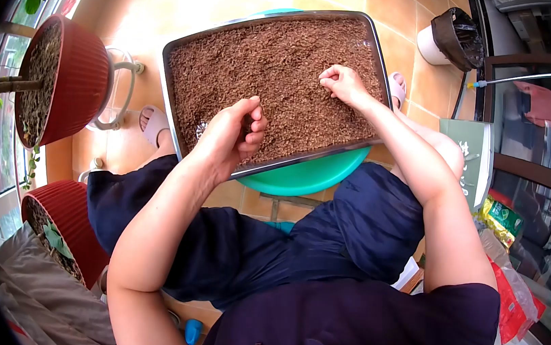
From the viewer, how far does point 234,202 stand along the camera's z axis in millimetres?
727

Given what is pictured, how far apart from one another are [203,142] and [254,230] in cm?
29.6

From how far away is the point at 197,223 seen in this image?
33.6 centimetres

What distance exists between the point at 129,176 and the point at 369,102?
0.468 metres

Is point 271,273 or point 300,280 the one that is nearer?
point 300,280

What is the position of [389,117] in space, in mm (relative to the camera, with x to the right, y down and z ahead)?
(201, -97, 320)

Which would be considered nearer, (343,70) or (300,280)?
(300,280)

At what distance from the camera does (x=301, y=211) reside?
77.2cm

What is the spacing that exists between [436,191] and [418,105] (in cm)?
69.7

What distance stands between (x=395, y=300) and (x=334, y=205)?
30.0 cm

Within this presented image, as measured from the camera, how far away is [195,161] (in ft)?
0.779

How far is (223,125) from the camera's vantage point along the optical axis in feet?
0.810

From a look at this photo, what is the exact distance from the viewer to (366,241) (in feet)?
1.301

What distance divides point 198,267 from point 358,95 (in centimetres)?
41.8

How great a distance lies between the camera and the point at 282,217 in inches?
31.01

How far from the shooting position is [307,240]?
46.9cm

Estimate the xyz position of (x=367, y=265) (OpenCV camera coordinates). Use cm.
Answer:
(18.9, 19.6, 37.8)

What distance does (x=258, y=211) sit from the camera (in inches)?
29.45

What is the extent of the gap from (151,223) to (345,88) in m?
0.399

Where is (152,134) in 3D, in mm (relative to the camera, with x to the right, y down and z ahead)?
(-405, -120, 594)
